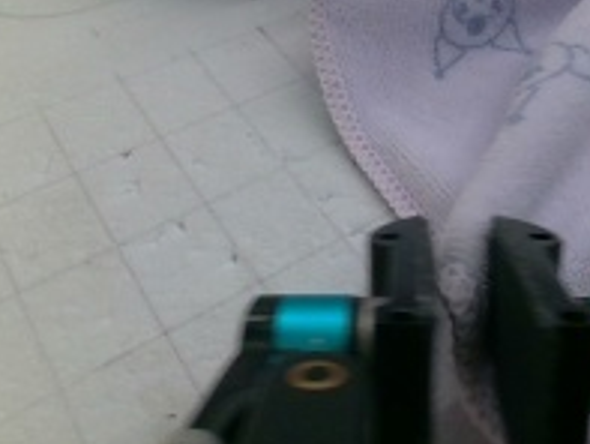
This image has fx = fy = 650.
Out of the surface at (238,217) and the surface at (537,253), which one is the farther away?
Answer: The surface at (238,217).
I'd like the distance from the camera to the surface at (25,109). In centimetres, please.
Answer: 16.7 cm.
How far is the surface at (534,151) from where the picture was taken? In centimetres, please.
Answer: 12.2 cm.
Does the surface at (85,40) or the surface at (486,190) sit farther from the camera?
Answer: The surface at (85,40).
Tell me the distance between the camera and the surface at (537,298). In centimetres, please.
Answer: 7.5 cm.
